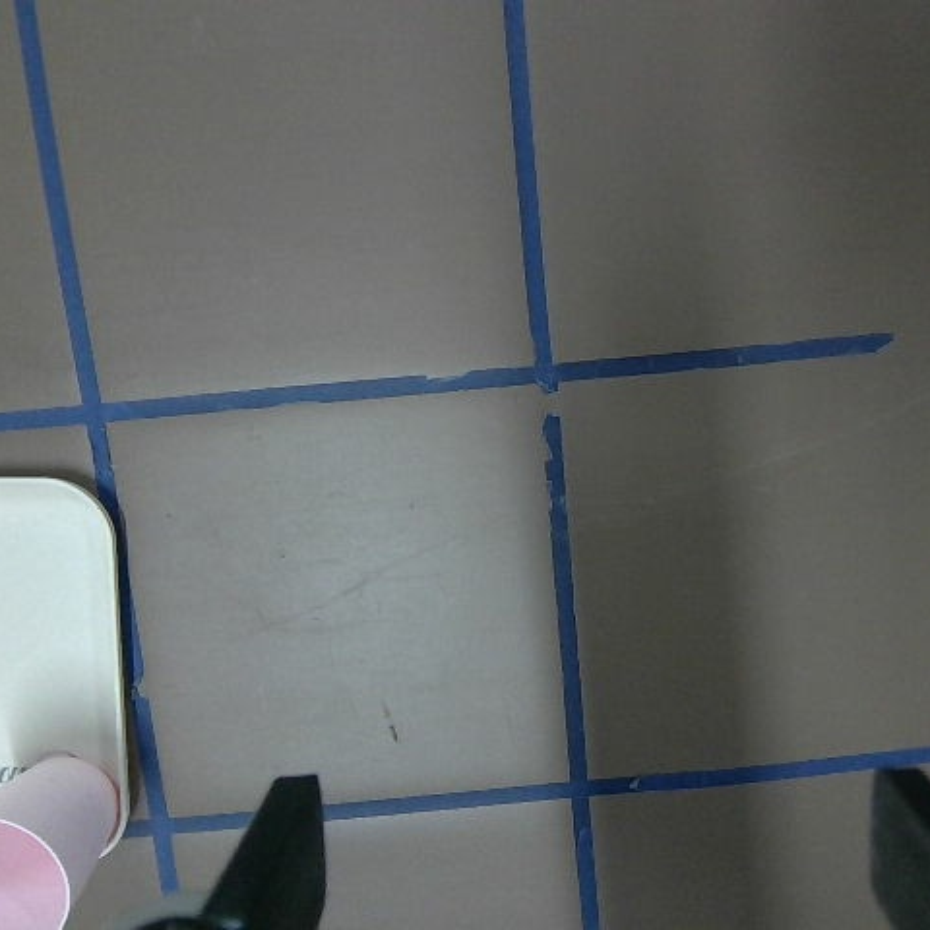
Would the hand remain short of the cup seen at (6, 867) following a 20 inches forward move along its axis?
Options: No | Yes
No
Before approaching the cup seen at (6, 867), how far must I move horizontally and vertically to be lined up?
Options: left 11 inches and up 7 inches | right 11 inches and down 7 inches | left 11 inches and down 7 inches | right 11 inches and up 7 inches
left 11 inches and down 7 inches
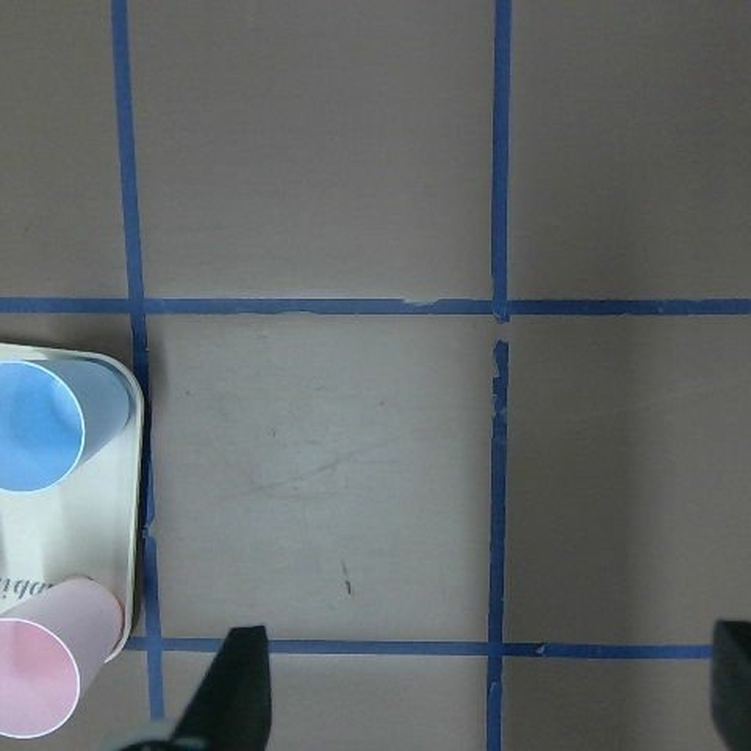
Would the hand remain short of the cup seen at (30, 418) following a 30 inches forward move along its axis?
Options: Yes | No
No
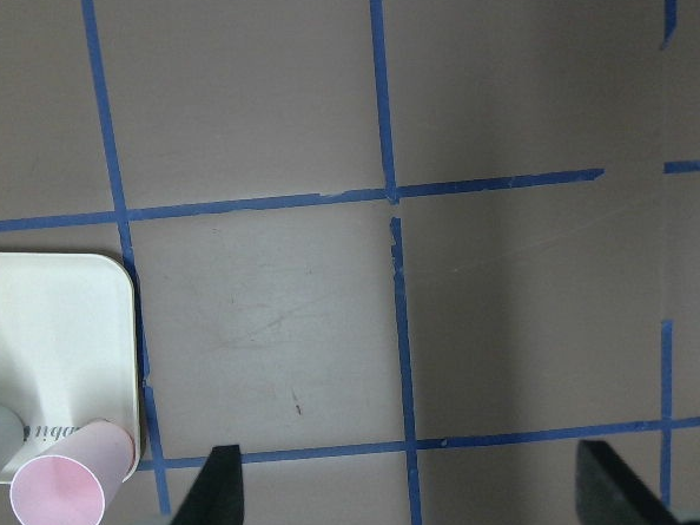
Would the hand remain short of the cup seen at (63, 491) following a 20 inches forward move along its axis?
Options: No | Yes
No
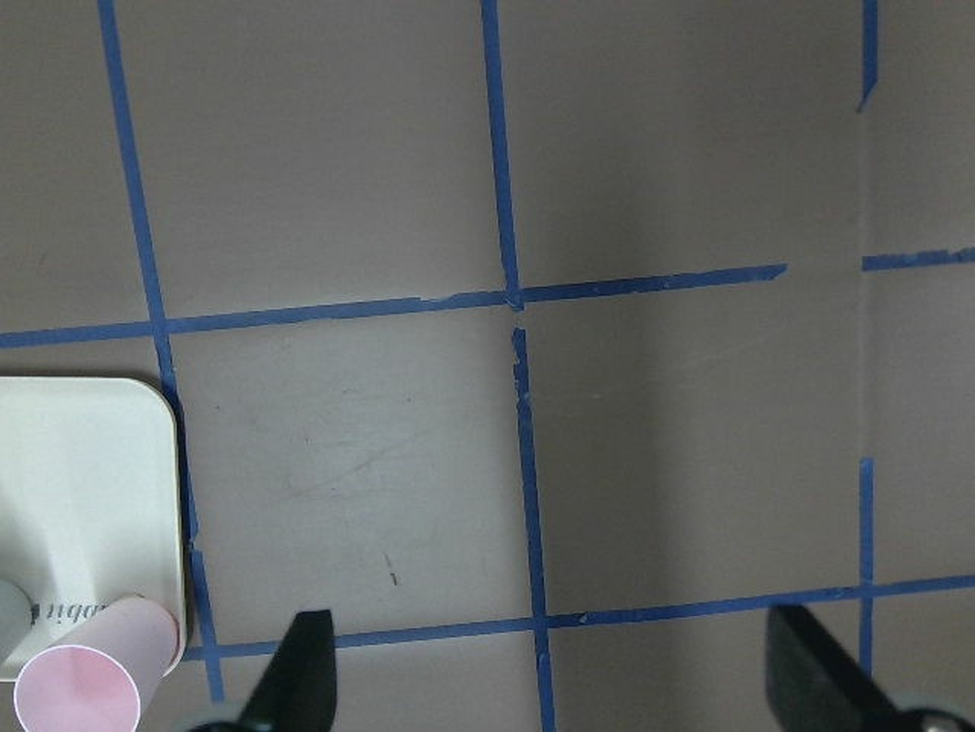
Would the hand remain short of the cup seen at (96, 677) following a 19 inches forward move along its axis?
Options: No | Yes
No
